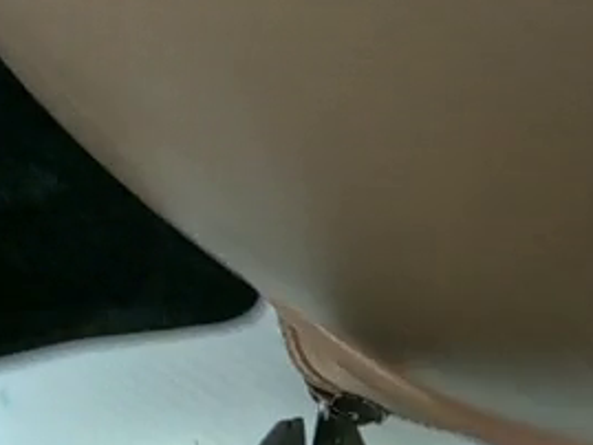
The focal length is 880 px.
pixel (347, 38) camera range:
3 inches
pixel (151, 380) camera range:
10 inches
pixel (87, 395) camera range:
11 inches
